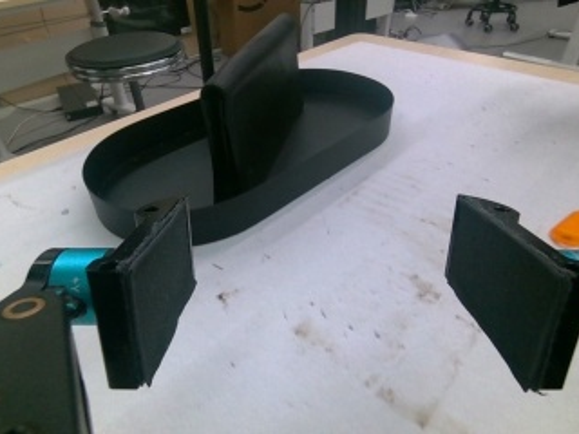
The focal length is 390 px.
Query: Is the distance from the camera to pixel x=435, y=366 smaller than the distance from the camera to the tray at x=127, y=194? (yes/no)
Result: yes
Query: How much distance separates the camera from pixel x=38, y=263 in cm?
Result: 8.3 cm
Query: Need the farther of pixel x=326, y=387 and pixel x=295, y=223 from the camera.
Result: pixel x=295, y=223
